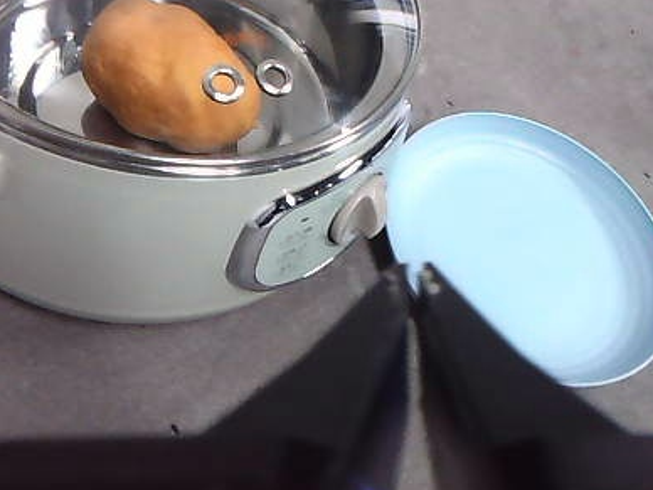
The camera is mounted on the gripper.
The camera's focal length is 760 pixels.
Estimate the straight-line distance from the gripper tips to the orange-brown potato. Use a full sentence. From the end effector fingertips to the orange-brown potato it is 10.4 inches.
What's the sideways correction so the jaws line up with the plate seen at (544, 238)? Use a full sentence. To line the gripper up with the plate seen at (544, 238), it needs to move 3.4 inches right.
Along the line the hand is pointing, how far ahead of the fingertips does the plate seen at (544, 238) lie? Use a full sentence. Ignoring sideways offset, the plate seen at (544, 238) is ahead of the fingertips along the gripper's axis by 13.1 inches.
